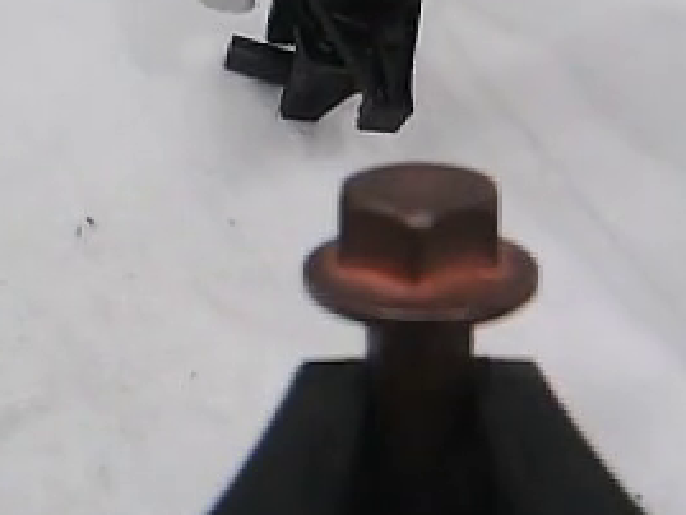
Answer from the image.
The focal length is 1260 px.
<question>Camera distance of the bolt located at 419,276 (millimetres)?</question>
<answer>Close to 102 millimetres.</answer>
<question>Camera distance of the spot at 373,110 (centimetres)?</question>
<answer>Estimated at 54.6 centimetres.</answer>
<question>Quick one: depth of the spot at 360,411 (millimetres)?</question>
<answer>Depth: 106 millimetres.</answer>
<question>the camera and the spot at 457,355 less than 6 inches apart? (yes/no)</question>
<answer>Yes.</answer>
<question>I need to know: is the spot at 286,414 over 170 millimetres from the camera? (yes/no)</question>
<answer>No.</answer>
